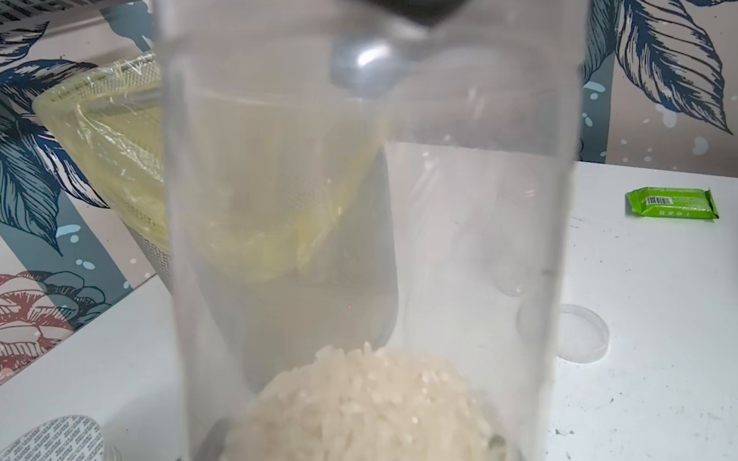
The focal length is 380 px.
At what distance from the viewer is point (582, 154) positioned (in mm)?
667

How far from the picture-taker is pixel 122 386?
41.6 centimetres

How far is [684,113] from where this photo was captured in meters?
0.547

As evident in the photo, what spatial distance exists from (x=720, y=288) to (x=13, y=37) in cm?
81.1

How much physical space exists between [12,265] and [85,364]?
16.0cm

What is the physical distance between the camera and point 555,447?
30.0 centimetres

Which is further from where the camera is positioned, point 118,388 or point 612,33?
point 612,33

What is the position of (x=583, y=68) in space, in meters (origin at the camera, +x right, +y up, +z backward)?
(0.322, 0.230, -0.585)

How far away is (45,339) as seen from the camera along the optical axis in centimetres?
51.3

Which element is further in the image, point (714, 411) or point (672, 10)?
point (672, 10)

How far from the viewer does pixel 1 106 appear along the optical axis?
0.439m

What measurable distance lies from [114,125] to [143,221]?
57 millimetres

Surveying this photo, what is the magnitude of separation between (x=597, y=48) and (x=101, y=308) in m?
0.811

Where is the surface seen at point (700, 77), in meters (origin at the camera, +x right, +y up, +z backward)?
(0.432, 0.188, -0.514)

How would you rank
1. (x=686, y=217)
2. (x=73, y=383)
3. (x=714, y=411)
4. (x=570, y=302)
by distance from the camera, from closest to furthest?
1. (x=714, y=411)
2. (x=570, y=302)
3. (x=73, y=383)
4. (x=686, y=217)

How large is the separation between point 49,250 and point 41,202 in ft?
0.204

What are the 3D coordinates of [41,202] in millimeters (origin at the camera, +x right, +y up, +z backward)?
(-432, 35, -486)

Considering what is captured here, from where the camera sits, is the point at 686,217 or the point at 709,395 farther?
the point at 686,217

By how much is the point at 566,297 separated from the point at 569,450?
0.151 metres

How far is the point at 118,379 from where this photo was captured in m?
0.424

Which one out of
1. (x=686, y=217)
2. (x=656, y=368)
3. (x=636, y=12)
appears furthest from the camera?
(x=636, y=12)

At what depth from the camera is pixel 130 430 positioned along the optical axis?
0.370m

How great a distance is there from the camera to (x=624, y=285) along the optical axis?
1.337ft
